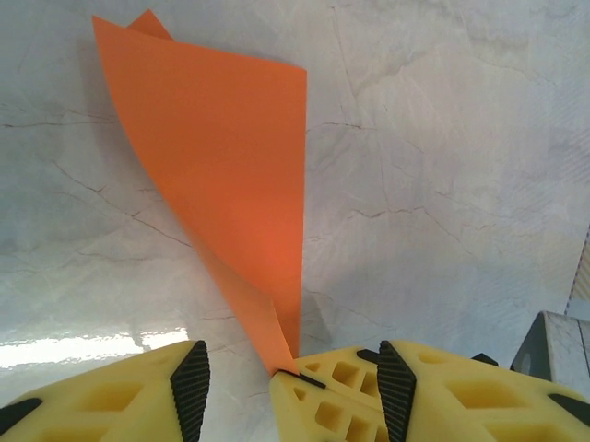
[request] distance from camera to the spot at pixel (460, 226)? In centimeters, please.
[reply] 27.9 centimeters
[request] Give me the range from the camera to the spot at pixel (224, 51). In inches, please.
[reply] 5.6 inches
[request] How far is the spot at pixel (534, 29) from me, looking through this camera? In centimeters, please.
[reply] 29.0 centimeters
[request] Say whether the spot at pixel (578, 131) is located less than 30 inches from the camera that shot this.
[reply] yes
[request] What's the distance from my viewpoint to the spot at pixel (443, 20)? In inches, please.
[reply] 8.6 inches
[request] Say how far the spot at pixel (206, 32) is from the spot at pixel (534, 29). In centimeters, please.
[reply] 28.8 centimeters
